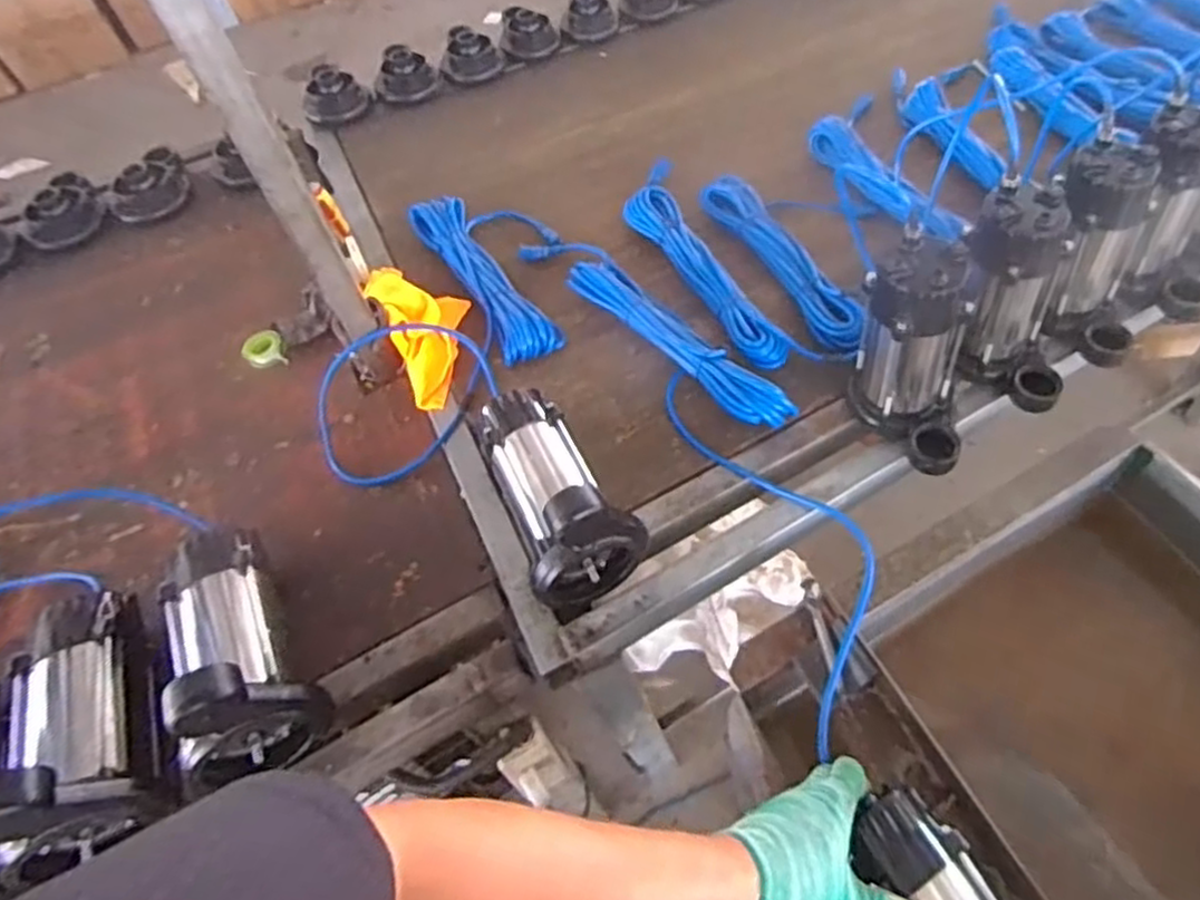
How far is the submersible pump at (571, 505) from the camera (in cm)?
78.6
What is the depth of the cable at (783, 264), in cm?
104.9
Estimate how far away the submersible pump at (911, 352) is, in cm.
79.9
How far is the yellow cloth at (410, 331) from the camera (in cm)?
100.1
